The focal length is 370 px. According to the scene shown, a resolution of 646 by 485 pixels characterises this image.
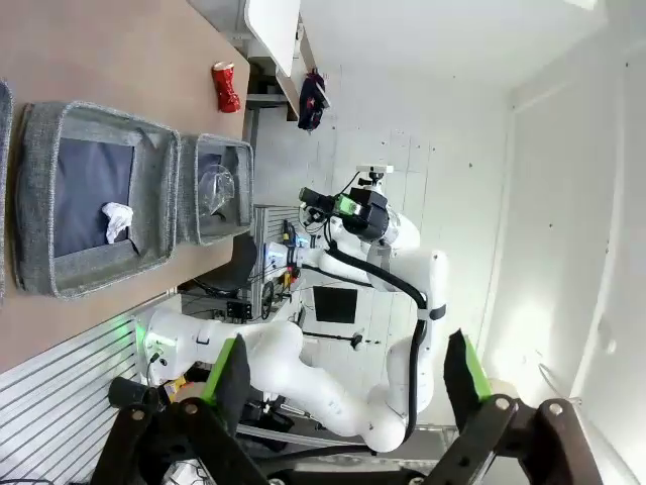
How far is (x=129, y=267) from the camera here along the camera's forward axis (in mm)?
515

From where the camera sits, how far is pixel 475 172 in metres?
3.428

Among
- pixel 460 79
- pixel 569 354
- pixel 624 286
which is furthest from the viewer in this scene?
pixel 460 79

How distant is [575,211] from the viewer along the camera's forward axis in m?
2.022

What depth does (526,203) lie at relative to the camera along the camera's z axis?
290.7 cm

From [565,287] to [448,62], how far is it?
2.144m

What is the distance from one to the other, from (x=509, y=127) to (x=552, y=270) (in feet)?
5.661

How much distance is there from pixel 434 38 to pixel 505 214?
188.0 cm

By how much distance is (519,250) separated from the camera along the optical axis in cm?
300.6

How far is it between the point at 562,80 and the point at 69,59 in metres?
2.937

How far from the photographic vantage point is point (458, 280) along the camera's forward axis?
11.802 ft

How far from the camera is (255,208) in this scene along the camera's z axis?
1.918 metres

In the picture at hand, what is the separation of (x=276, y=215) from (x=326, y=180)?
1613 millimetres

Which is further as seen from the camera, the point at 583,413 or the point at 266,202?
the point at 266,202

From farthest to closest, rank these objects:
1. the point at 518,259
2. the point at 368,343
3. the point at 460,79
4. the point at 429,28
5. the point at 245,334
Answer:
the point at 368,343, the point at 460,79, the point at 518,259, the point at 429,28, the point at 245,334

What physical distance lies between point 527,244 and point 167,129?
10.003 feet

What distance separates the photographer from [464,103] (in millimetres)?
3345

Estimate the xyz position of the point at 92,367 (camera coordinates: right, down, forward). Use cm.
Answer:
(-50.3, 25.7, 64.2)

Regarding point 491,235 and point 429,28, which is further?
point 491,235

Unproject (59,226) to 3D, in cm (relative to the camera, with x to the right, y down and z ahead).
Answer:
(-35.0, -2.7, 38.7)

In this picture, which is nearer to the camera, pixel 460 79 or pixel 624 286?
pixel 624 286

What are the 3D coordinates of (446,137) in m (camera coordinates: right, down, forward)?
(1.197, -1.094, 3.430)

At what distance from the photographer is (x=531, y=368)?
7.873 feet
